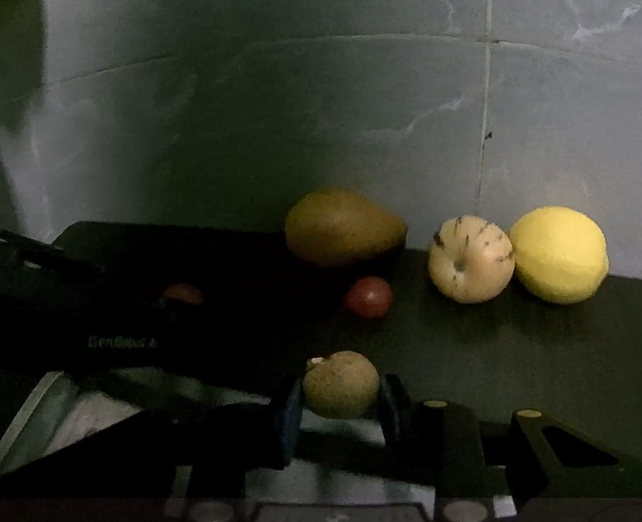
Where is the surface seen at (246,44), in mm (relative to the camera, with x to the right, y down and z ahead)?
(-45, -126, 231)

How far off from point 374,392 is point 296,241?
128 mm

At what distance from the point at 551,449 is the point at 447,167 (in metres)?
0.189

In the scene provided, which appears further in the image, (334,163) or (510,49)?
(334,163)

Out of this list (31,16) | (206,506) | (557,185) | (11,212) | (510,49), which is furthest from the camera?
(11,212)

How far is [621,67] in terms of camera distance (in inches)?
6.40

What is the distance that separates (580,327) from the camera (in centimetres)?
21.1

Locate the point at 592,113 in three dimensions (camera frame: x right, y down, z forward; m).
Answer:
(0.137, -0.078, 0.184)

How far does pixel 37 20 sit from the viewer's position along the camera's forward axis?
0.842ft

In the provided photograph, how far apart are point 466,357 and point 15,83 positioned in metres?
0.423

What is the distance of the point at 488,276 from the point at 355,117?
0.114 m

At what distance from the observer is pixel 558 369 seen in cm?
19.4

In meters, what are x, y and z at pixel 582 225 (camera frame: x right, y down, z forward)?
(0.134, -0.020, 0.196)

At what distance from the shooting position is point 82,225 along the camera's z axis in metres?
0.375

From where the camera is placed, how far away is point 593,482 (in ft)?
0.185

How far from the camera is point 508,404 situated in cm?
18.5

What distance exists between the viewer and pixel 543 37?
0.564 feet

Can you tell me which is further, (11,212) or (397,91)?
(11,212)

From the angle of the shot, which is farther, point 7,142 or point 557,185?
point 7,142

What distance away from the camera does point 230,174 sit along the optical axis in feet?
0.961

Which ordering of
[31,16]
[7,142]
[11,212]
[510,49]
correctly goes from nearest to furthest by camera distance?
[510,49], [31,16], [7,142], [11,212]

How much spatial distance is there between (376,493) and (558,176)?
0.613 ft

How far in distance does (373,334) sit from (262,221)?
0.409 ft
